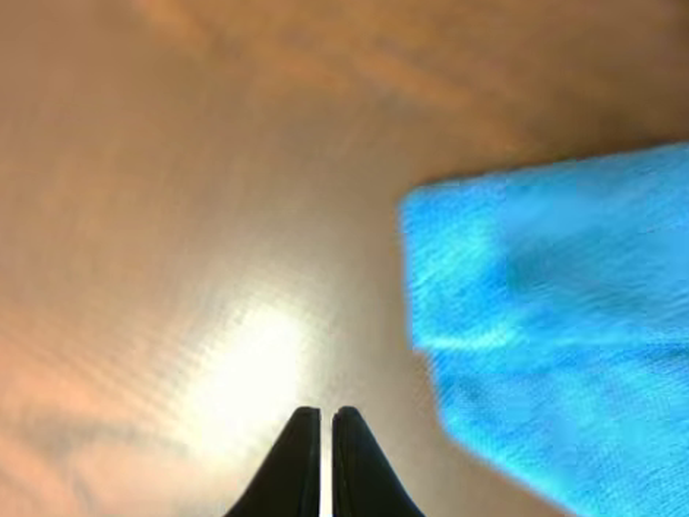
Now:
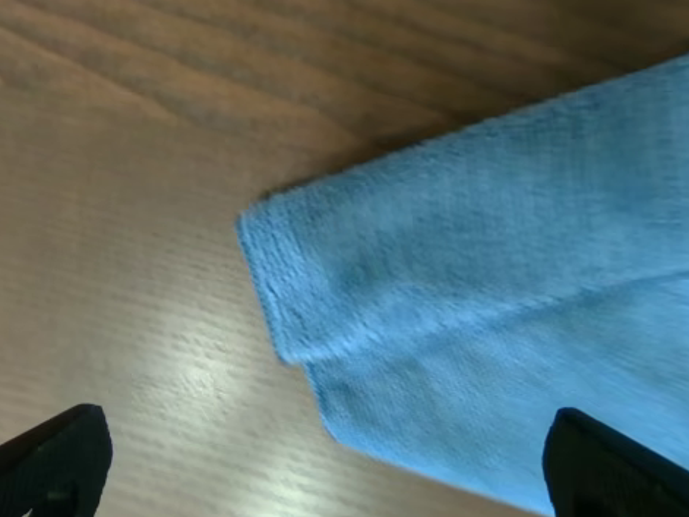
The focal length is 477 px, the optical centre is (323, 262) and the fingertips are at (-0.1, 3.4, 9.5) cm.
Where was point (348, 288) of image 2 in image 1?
[496, 283]
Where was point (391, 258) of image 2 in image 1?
[546, 262]
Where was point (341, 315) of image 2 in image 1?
[484, 308]
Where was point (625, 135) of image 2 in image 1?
out of view
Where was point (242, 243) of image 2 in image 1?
[399, 222]
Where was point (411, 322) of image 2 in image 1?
[555, 329]
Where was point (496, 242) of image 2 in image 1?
[661, 268]
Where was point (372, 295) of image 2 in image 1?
[520, 293]
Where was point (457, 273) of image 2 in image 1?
[611, 290]
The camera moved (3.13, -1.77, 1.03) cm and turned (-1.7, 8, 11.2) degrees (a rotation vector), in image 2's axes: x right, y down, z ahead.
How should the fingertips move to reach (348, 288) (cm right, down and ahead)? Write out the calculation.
In image 1: (496, 283)
Lens distortion: small
With the camera's turn undone = (496, 283) rotated by (1.7, -8, -11.2) degrees = (424, 242)
Shift in x = 424 - 348 = 76 px
Pixels from centre = 424 - 323 = 101 px
Depth = (focal length * move right - pixels from centre * move ahead) / shift = (477 * 3.13 - 101 * 1.03) / 76 = (1493.01 - 104.03) / 76 = 1388.98 / 76 = 18.3 cm
Right of the camera = (x - centre x) * depth / focal length = (348 - 323) * 18.3 / 477 = 1.0 cm
Down from the camera = (y - centre y) * depth / focal length = (288 - 262) * 18.3 / 477 = 1.0 cm
From the fingertips = (right, down, depth) - fingertips = (1.0, 1.0, 18.3) - (-0.1, 3.4, 9.5) = (1.1, -2.4, 8.8) cm
Would the fingertips close on that exact spot? no
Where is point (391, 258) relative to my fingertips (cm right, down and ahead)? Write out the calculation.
In image 1: (546, 262)
Lens distortion: small
With the camera's turn undone = (546, 262) rotated by (1.7, -8, -11.2) degrees = (465, 213)
Shift in x = 465 - 391 = 74 px
Pixels from centre = 465 - 323 = 142 px
Depth = (focal length * move right - pixels from centre * move ahead) / shift = (477 * 3.13 - 142 * 1.03) / 74 = (1493.01 - 146.26) / 74 = 1346.75 / 74 = 18.2 cm
Right of the camera = (x - centre x) * depth / focal length = (391 - 323) * 18.2 / 477 = 2.6 cm
Down from the camera = (y - centre y) * depth / focal length = (258 - 262) * 18.2 / 477 = -0.2 cm
From the fingertips = (right, down, depth) - fingertips = (2.6, -0.2, 18.2) - (-0.1, 3.4, 9.5) = (2.7, -3.6, 8.7) cm
Would the fingertips close on that exact spot? no
